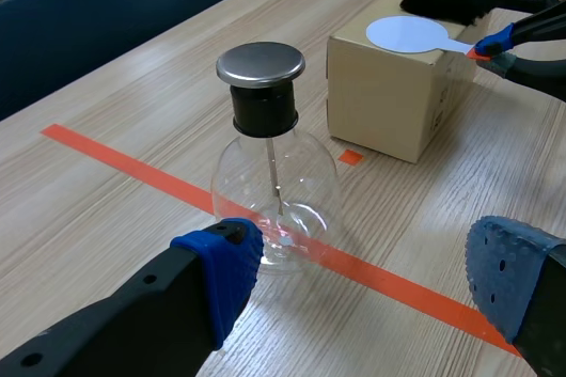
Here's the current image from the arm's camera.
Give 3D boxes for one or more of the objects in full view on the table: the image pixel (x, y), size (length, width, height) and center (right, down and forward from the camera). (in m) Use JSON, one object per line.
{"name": "clear glass bottle", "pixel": [276, 175], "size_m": [0.081, 0.052, 0.154], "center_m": [-0.005, -0.007, 0.285]}

